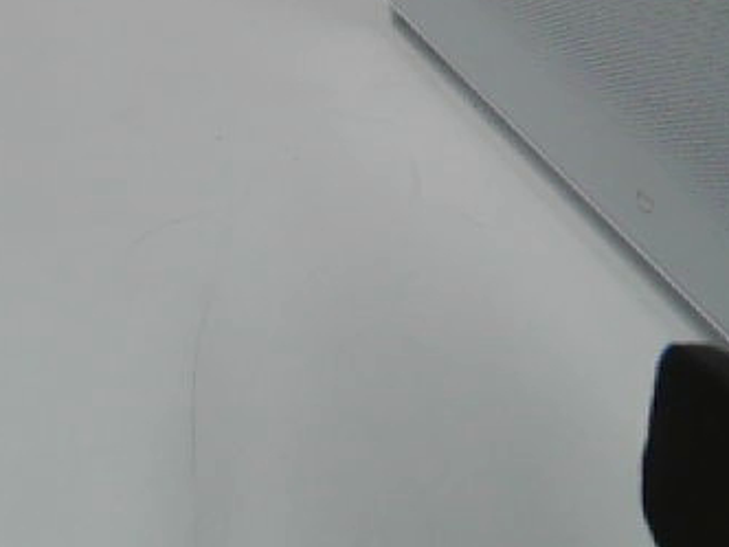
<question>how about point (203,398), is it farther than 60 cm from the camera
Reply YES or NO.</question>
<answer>NO.</answer>
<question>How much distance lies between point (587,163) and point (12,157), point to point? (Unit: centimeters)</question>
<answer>24.9</answer>
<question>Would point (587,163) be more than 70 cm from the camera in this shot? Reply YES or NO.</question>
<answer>NO.</answer>
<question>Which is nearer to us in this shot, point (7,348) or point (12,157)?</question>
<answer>point (7,348)</answer>
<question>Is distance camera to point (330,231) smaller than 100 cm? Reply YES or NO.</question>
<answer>YES.</answer>
